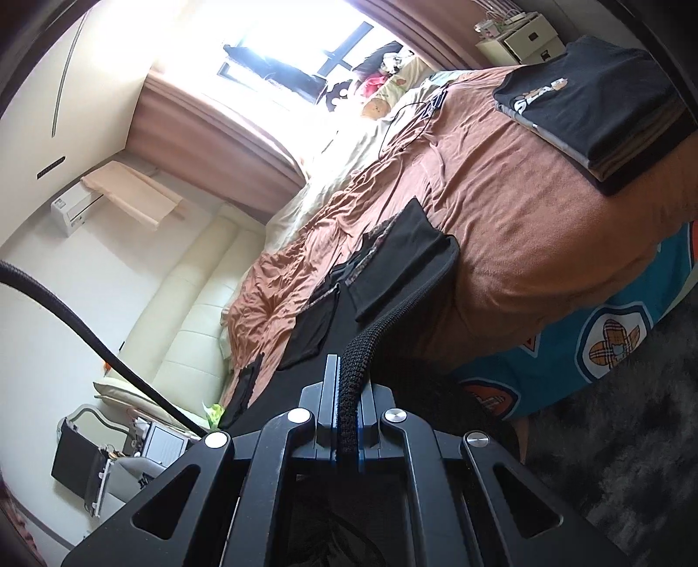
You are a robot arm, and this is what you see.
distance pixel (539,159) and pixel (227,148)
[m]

2.13

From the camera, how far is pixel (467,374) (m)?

0.38

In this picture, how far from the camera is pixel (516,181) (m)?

0.34

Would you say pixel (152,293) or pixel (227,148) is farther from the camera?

pixel (227,148)

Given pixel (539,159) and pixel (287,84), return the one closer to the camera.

pixel (539,159)

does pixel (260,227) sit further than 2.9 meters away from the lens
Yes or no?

no

